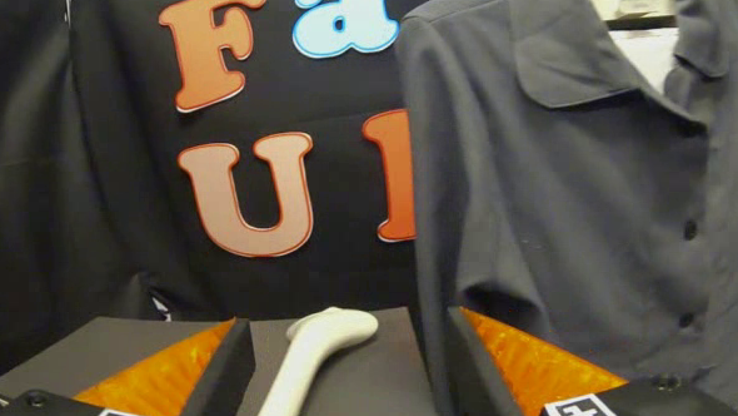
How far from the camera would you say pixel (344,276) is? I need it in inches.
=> 39 inches
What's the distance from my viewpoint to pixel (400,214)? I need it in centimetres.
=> 96 centimetres
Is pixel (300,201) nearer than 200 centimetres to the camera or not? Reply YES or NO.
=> YES
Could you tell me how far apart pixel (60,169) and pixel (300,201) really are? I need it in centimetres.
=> 64 centimetres
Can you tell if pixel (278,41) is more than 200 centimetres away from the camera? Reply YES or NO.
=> NO
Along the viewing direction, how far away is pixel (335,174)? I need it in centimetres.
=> 94 centimetres
